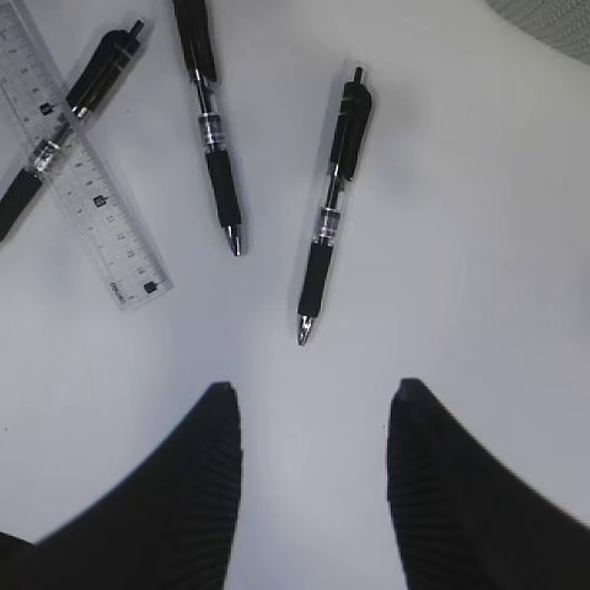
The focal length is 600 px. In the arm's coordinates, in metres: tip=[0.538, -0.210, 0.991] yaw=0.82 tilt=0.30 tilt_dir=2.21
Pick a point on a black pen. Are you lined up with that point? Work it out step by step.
Black pen: pixel (357, 98)
Where the gripper would land: (282, 271)
Gap right in the image ~ 0.038 m
Gap up in the image ~ 0.089 m
Image right, in the arm's axes = (cos(yaw), sin(yaw)) = (cos(0.82), sin(0.82)) = (0.682, 0.731)
Image up, in the arm's axes = (-sin(yaw), cos(yaw)) = (-0.731, 0.682)
Move = gap right * image right + gap up * image up = 0.038 * (0.682, 0.731) + 0.089 * (-0.731, 0.682) = (-0.039, 0.088) m
Goal = tip + move = (0.538, -0.210) + (-0.039, 0.088) = (0.499, -0.122) m
Length of the move = sqrt((-0.039)**2 + 0.088**2) = 0.096 m
Lined up (within 0.02 m)? 0.096 >= 0.02, so no
